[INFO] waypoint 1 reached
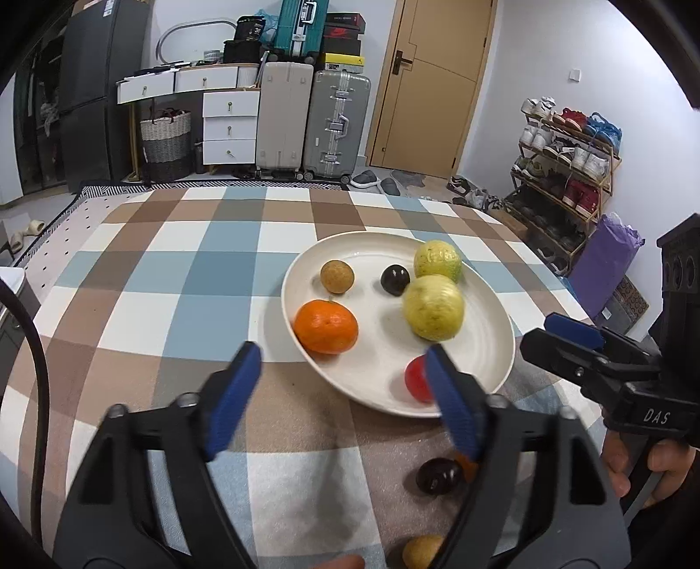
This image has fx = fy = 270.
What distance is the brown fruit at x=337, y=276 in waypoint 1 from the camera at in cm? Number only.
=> 23
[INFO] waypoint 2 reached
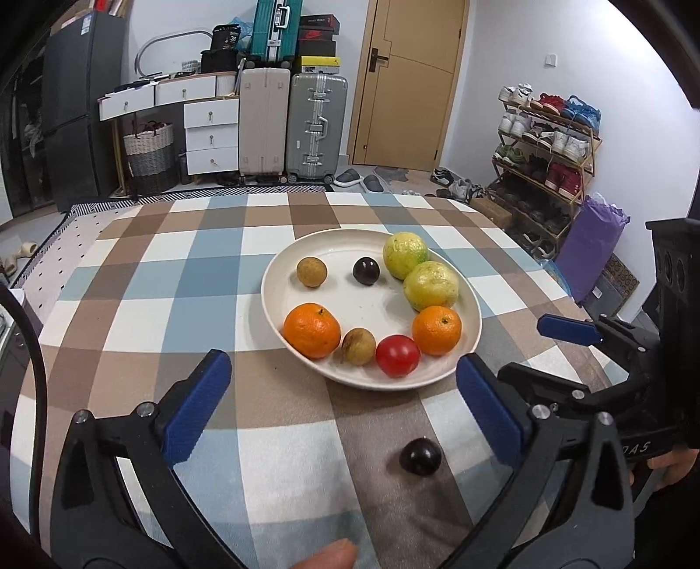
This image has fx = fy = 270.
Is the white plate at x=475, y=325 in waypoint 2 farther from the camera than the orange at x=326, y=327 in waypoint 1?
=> Yes.
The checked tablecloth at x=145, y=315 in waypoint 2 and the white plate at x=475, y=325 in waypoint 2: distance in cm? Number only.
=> 32
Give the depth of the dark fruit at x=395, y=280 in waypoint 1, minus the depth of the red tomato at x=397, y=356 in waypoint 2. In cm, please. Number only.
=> 6
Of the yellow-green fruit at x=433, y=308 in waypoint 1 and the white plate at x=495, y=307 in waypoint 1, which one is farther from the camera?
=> white plate
